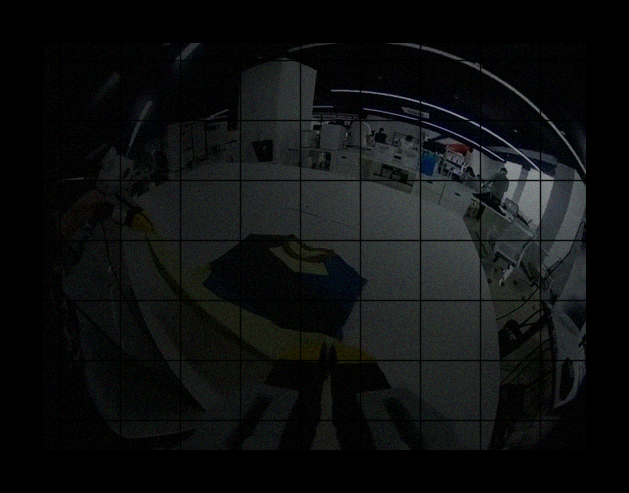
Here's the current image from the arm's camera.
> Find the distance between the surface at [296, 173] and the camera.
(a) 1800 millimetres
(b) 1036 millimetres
b
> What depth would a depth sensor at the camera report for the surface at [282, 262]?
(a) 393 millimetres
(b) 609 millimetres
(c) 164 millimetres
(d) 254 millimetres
a
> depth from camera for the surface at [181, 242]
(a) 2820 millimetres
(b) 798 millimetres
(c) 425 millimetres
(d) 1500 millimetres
c
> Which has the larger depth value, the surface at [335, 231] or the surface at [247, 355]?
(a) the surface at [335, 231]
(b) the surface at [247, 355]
a
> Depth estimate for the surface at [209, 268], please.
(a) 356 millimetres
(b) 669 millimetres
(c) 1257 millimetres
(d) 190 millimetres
a
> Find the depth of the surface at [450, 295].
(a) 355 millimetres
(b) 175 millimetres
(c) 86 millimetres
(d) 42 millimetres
a
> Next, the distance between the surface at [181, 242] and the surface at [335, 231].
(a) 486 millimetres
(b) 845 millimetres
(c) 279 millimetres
a
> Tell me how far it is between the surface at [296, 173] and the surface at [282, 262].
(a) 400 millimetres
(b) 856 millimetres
b
